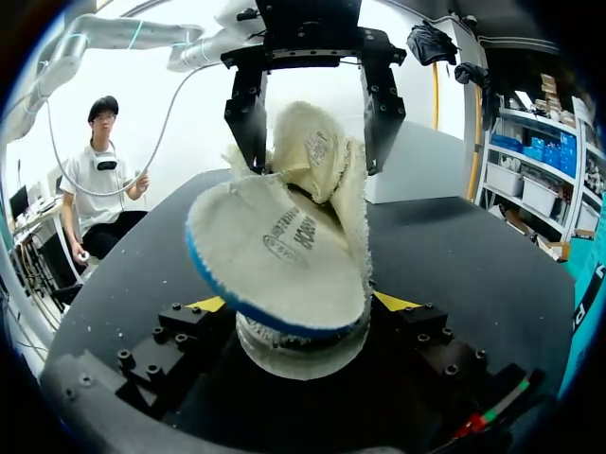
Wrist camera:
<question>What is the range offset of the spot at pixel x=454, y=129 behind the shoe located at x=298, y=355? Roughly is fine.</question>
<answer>129 centimetres</answer>
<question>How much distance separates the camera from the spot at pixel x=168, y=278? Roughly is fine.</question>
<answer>14 centimetres</answer>
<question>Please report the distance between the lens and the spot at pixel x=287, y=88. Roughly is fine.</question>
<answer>115 centimetres</answer>
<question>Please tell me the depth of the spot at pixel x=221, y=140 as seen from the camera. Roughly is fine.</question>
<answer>123 centimetres</answer>
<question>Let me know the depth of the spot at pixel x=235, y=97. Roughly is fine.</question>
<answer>11 centimetres</answer>
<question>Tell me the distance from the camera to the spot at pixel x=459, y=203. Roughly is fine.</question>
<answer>33 centimetres</answer>
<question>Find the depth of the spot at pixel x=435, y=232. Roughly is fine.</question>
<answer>22 centimetres</answer>
